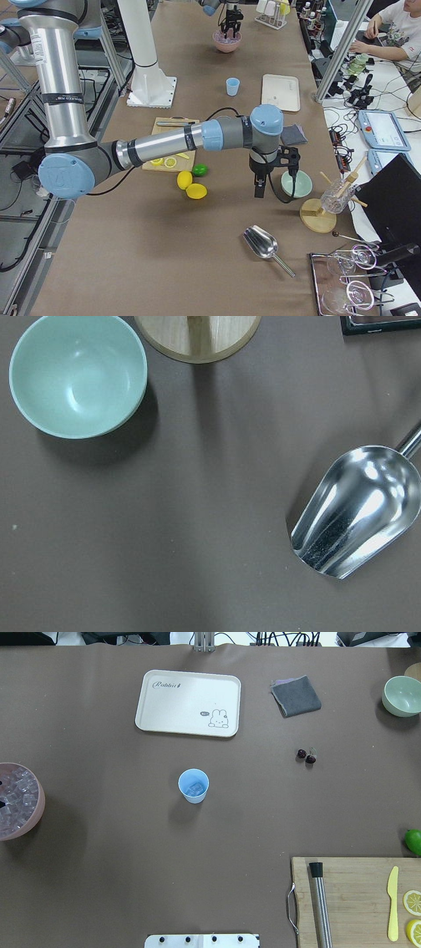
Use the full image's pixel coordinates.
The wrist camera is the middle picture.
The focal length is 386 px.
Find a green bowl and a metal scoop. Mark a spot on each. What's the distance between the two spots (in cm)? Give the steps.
Green bowl: pixel (78, 370), depth ≈ 42.3 cm
Metal scoop: pixel (362, 512), depth ≈ 39.7 cm
Difference in the image plane ≈ 33.7 cm
Depth difference = 42.3 - 39.7 = 2.6 cm
Distance = √(difference in the image plane² + depth difference²) = √(33.7² + 2.6²) = 33.8 cm
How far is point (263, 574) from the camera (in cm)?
41.4
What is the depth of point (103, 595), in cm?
41.0
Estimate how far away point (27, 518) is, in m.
0.417
